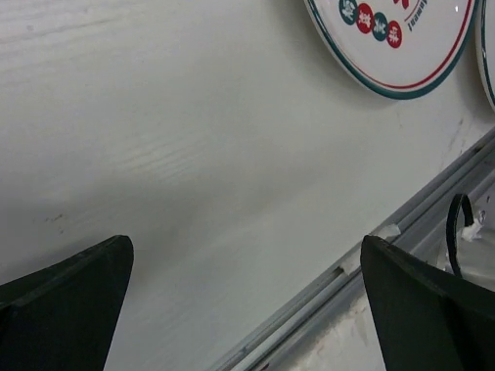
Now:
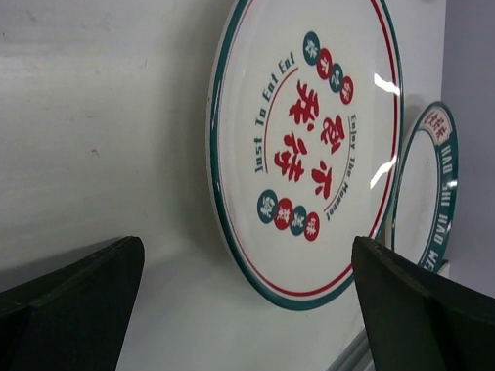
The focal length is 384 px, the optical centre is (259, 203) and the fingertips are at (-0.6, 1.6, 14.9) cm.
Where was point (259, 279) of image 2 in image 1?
[353, 65]
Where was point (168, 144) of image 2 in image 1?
out of view
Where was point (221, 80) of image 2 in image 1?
out of view
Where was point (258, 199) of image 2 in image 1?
[339, 1]
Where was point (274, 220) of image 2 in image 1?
[356, 23]
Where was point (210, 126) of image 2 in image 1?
out of view
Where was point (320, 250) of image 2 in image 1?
[405, 56]
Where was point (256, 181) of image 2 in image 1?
out of view
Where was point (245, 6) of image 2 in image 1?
out of view
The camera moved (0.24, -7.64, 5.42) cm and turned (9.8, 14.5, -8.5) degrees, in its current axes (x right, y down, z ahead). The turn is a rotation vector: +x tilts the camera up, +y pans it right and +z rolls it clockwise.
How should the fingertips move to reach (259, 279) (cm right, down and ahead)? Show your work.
In image 1: (353, 65)
Lens distortion: small
With the camera's turn undone = (353, 65) rotated by (-9.8, -14.5, 8.5) degrees = (265, 146)
Shift in y = 146 - 279 = -133 px
Pixels from centre = 146 - 203 = -57 px
Depth = (focal length * move down - pixels from centre * move ahead) / shift = (384 * (-7.64) - (-57) * 5.42) / (-133) = (-2933.76 - (-308.94)) / (-133) = -2624.82 / (-133) = 19.7 cm
Right of the camera = (x - centre x) * depth / focal length = (259 - 259) * 19.7 / 384 = 0.0 cm
Down from the camera = (y - centre y) * depth / focal length = (279 - 203) * 19.7 / 384 = 3.9 cm
From the fingertips = (right, down, depth) - fingertips = (0.0, 3.9, 19.7) - (-0.6, 1.6, 14.9) = (0.6, 2.3, 4.8) cm
Is that point where the fingertips would close? no
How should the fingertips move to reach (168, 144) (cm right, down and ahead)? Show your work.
In image 1: out of view, so can't triangulate
Depth by eye ≈ 15.5 cm
Right of the camera = (x - centre x) * depth / focal length = (168 - 259) * 15.5 / 384 = -3.7 cm
Down from the camera = (y - centre y) * depth / focal length = (144 - 203) * 15.5 / 384 = -2.4 cm
From the fingertips = (right, down, depth) - fingertips = (-3.7, -2.4, 15.5) - (-0.6, 1.6, 14.9) = (-3.1, -4.0, 0.6) cm
Is that point where the fingertips would close? no
